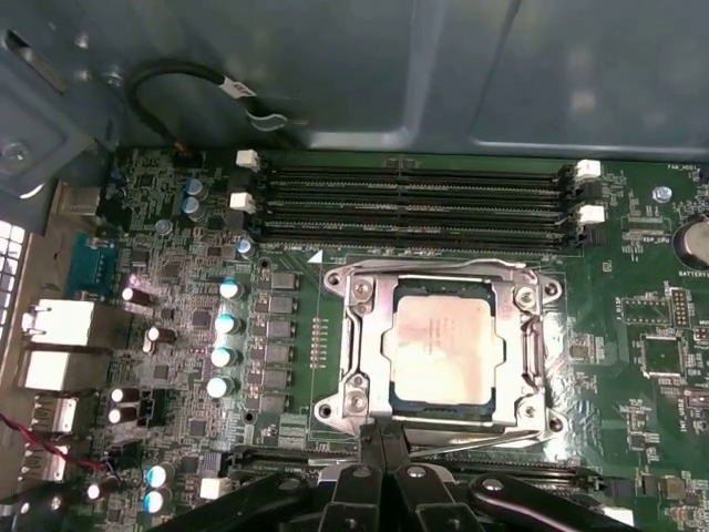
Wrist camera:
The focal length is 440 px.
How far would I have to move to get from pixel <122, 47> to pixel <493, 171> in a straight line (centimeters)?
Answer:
I'd say 15.7 cm.
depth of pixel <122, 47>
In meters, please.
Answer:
I'd say 0.150 m.
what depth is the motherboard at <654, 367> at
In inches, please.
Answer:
7.1 in, roughly.
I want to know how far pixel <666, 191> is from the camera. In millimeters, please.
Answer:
Maybe 196 mm.
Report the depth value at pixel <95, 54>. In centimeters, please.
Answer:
It's 15.1 cm away.
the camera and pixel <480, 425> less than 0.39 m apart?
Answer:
yes
